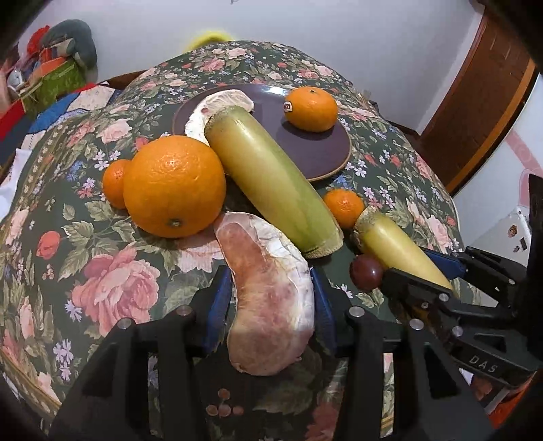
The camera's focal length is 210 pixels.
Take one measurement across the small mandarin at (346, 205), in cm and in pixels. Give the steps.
Real size ≈ 2.9 cm
Endpoints: (335, 188), (356, 221)
Size in pixels = √((356 − 335)² + (221 − 188)²) = 39 px
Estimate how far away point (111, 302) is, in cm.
8.7
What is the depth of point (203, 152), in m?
0.109
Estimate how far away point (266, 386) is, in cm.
8.1
